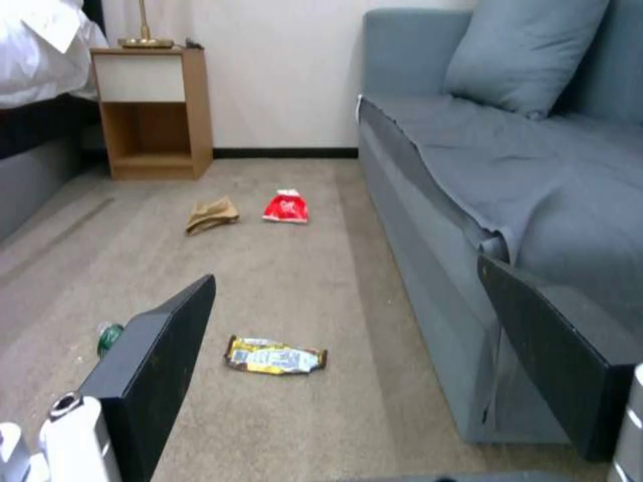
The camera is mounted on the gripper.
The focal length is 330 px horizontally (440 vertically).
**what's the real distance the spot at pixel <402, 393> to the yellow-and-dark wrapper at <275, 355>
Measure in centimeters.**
25.3 cm

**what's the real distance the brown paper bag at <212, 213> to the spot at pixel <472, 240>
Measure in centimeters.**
91.4 cm

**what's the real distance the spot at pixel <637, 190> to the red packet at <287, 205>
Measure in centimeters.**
93.4 cm

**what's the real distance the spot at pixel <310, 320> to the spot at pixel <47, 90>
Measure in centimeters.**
116.1 cm

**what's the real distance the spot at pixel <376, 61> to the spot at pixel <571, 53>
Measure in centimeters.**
81.2 cm

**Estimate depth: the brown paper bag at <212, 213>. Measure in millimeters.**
1147 mm

